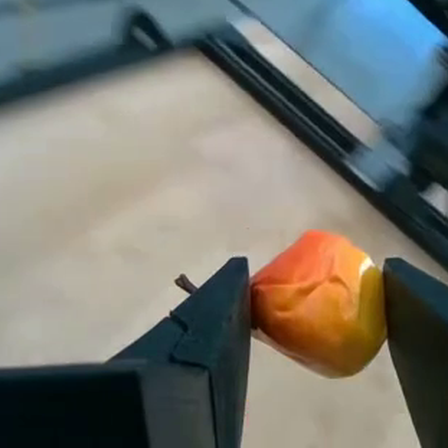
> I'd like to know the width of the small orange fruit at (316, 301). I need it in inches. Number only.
1.2
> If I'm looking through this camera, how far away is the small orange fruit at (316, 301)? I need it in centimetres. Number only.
9.1
